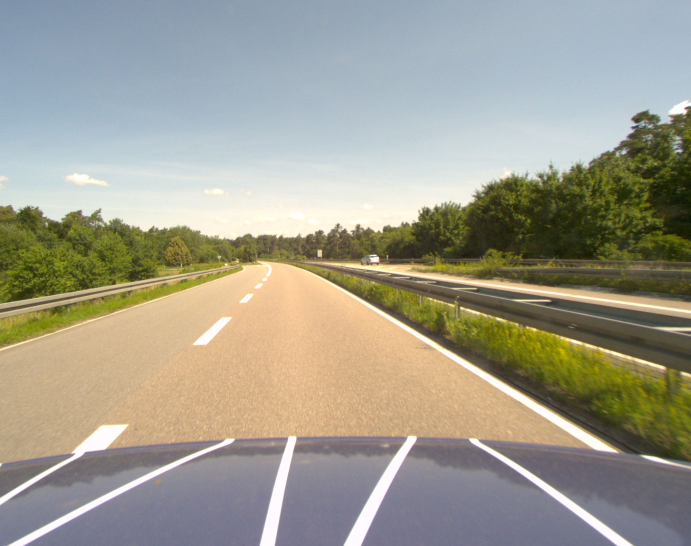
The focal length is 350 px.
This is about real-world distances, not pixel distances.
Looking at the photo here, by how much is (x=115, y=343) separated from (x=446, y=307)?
6715 millimetres

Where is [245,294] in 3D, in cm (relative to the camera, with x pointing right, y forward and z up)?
(-468, 1566, -98)

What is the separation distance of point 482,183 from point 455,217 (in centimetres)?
896

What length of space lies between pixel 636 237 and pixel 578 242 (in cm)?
347

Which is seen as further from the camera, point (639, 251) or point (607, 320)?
point (639, 251)

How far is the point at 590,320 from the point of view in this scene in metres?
8.73

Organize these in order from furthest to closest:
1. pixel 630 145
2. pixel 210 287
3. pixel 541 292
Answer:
pixel 630 145 → pixel 210 287 → pixel 541 292

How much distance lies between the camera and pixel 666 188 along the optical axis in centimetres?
3074

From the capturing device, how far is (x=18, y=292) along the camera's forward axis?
3159 centimetres

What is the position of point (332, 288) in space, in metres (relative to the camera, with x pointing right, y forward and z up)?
(-0.79, 17.25, -0.75)

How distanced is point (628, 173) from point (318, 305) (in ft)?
105

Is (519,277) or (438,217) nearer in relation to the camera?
(519,277)

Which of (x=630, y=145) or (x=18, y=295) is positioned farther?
(x=630, y=145)

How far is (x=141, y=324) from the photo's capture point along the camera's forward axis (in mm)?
8811

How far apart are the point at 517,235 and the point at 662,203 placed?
940cm

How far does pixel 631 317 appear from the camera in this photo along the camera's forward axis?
8873 mm

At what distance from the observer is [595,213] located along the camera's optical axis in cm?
2743

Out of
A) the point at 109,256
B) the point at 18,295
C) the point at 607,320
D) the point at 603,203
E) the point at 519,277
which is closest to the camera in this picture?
the point at 607,320

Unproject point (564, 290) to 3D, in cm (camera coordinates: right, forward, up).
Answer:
(757, 1392, -60)

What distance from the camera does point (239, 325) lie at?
8541 mm

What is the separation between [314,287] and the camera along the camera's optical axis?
18.0m

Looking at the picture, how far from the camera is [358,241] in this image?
77655 millimetres

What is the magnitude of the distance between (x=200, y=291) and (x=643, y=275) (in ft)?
56.8
